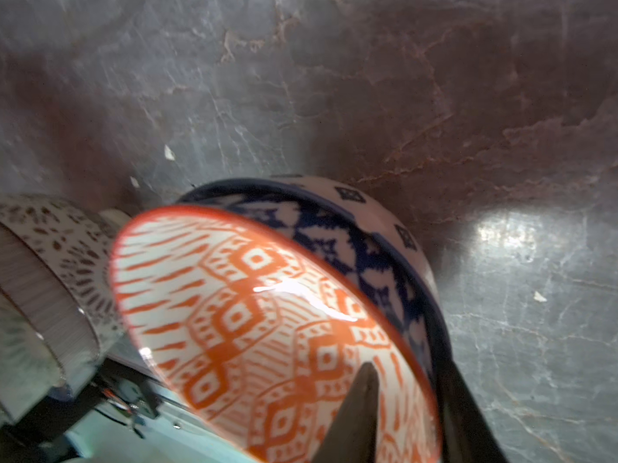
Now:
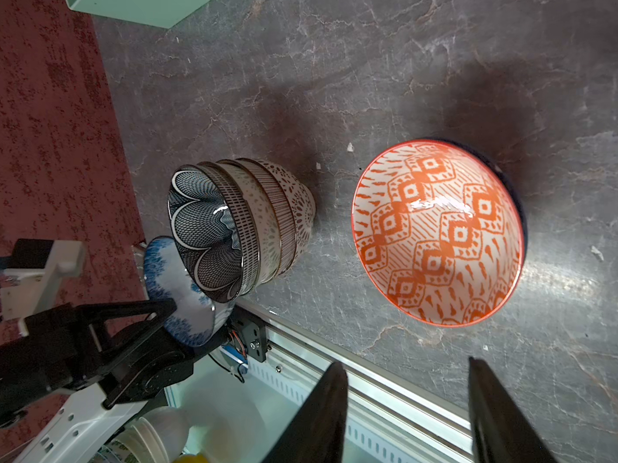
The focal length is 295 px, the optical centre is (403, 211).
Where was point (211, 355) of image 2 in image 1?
[98, 409]
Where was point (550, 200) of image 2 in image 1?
[471, 229]
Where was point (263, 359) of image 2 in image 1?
[156, 415]
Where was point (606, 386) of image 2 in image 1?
[559, 449]
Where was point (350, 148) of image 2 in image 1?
[168, 154]
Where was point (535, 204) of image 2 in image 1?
[450, 234]
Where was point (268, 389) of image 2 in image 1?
[176, 443]
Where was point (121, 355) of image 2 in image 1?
out of view
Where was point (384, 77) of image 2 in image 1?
[181, 31]
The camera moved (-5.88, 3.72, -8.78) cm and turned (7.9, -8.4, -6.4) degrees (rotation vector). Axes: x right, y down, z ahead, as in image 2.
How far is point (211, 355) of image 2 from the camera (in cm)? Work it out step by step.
Match in image 1: (98, 409)
Lens distortion: small, but non-square pixels can throw off triangulation
Depth ≈ 54.9 cm
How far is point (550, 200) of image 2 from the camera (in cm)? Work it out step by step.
Match in image 1: (471, 229)
Lens distortion: small
With the camera's turn undone = (471, 229) rotated by (-7.9, 8.4, 6.4) degrees = (515, 283)
Parallax in y = 283 - 200 = 83 px
Pixels from centre = 283 - 211 = 72 px
Depth = (focal length · move down - pixels from centre · move ahead) / parallax = (295 · 3.72 - 72 · (-8.78)) / 83 = (1097.4 - (-632.16)) / 83 = 1729.56 / 83 = 20.8 cm
